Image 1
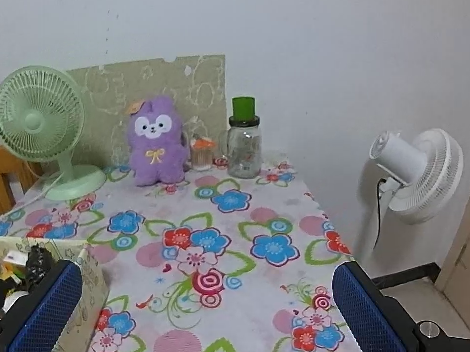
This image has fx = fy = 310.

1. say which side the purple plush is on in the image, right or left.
left
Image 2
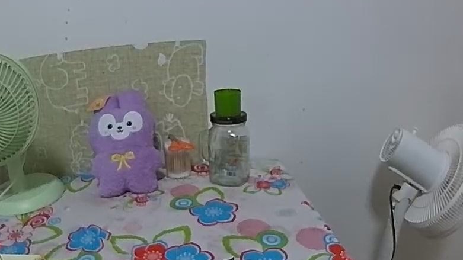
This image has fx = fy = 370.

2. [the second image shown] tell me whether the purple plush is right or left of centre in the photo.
left
